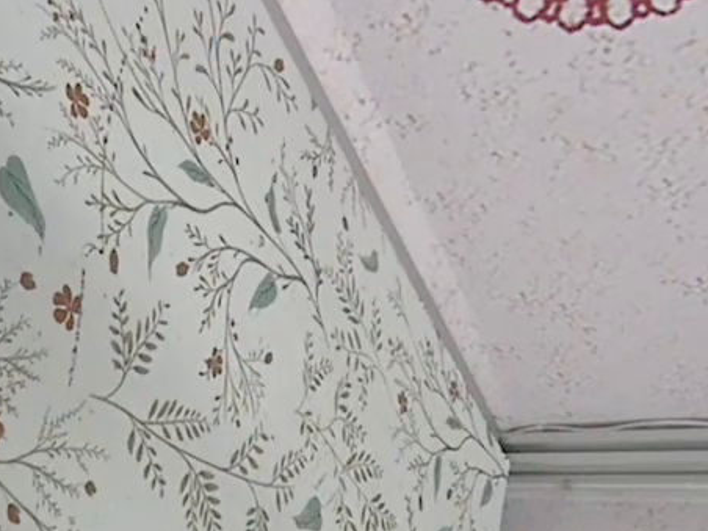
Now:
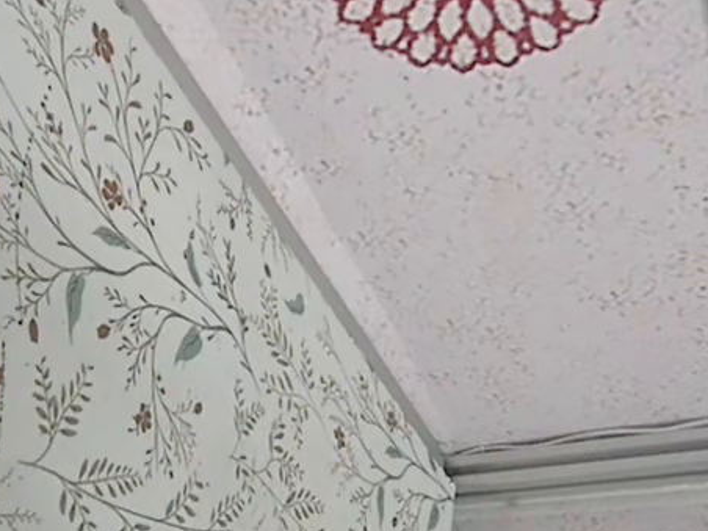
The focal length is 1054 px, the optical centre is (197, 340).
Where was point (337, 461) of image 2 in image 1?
[398, 426]
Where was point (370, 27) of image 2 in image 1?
out of view
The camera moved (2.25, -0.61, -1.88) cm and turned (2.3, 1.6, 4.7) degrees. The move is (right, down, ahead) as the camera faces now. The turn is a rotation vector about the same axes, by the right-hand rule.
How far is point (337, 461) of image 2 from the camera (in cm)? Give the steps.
Same point in image 1: (398, 426)
Lens distortion: small, but non-square pixels can throw off triangulation
Depth ≈ 69.6 cm
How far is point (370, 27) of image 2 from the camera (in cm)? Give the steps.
Same point in image 1: out of view, so can't triangulate
Depth ≈ 61.5 cm
